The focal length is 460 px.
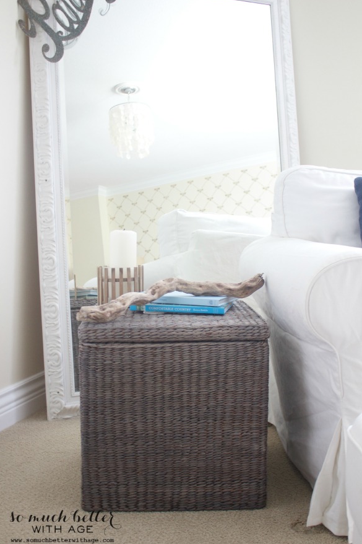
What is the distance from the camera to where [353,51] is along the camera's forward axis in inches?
90.1

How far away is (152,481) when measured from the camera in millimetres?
1073

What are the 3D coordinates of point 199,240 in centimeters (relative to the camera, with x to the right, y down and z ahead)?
(7, -13, 186)

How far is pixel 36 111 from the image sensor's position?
1833 millimetres

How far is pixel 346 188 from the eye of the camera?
4.58ft

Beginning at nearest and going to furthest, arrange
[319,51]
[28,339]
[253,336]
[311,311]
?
[311,311] < [253,336] < [28,339] < [319,51]

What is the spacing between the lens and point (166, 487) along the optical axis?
42.3 inches

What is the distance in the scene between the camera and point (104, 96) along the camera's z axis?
1.94 meters

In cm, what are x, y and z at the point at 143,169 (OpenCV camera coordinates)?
(-16, -44, 199)

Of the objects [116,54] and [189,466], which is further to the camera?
[116,54]

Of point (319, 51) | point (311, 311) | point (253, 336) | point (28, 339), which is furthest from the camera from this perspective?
point (319, 51)

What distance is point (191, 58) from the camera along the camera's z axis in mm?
2034

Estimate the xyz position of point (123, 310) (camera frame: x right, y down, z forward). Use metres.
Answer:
(-0.14, 0.09, 1.10)

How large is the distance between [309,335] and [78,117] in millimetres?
1389

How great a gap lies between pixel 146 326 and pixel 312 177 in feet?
2.46

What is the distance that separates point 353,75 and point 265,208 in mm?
839

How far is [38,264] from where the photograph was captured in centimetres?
196

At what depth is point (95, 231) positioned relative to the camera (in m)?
1.92

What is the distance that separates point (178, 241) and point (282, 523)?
1.19m

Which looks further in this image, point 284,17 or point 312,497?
point 284,17

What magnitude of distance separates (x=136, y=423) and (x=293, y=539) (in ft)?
1.34

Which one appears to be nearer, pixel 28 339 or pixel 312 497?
pixel 312 497

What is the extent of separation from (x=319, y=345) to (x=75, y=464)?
84cm
